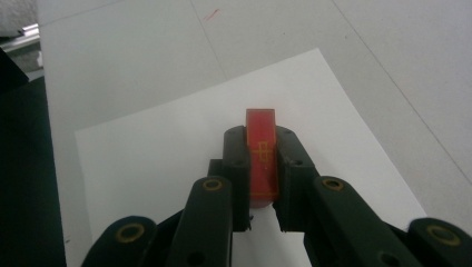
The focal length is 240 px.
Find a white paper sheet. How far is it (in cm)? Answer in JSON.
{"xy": [167, 145], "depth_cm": 13.1}
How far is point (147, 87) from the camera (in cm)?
14.9
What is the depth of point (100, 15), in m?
0.171
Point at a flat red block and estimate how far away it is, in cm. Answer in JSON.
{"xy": [262, 152], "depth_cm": 9.0}
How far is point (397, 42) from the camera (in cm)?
15.3
